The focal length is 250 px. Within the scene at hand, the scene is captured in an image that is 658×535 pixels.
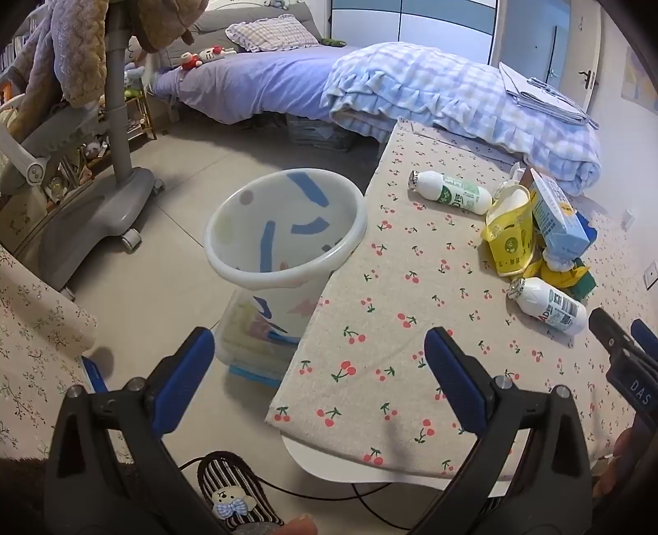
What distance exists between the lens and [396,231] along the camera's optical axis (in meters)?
0.262

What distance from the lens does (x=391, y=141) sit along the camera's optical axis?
0.411 m

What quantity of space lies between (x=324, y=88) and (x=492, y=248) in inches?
22.99

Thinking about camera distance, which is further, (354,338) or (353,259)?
(353,259)

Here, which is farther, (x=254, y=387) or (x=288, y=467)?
(x=254, y=387)

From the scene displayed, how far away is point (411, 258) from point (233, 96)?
996 millimetres

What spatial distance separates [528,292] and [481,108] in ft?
1.335

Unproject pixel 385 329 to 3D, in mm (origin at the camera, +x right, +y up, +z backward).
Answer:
(52, -56, -191)

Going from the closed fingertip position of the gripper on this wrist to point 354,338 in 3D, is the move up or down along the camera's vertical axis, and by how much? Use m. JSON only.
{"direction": "down", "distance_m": 0.027}

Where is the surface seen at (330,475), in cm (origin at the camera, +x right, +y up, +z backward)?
(0.7, -14.2, -12.1)

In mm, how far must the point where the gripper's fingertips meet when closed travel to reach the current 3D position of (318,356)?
59

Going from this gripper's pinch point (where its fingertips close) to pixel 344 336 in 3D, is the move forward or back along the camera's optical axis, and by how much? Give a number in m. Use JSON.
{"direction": "forward", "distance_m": 0.057}

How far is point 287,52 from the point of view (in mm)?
918

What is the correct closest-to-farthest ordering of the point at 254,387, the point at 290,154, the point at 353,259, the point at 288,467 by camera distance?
the point at 353,259 < the point at 288,467 < the point at 254,387 < the point at 290,154

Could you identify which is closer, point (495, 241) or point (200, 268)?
point (495, 241)

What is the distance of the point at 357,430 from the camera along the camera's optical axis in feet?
0.457

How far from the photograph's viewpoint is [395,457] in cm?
12.4

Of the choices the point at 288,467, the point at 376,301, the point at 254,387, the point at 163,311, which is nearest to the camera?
the point at 376,301

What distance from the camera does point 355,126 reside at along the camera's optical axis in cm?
62.9

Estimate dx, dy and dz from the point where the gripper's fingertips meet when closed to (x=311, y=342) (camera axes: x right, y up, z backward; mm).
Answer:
(-5, -28, -53)

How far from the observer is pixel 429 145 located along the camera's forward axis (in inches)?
16.22

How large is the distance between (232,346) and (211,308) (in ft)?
0.684

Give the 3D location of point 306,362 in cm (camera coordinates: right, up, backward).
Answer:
(-0.9, -7.5, -17.3)

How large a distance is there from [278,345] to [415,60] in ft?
2.186

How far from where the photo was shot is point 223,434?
37.0 cm

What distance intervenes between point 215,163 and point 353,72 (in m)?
0.697

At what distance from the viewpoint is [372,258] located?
0.236 m
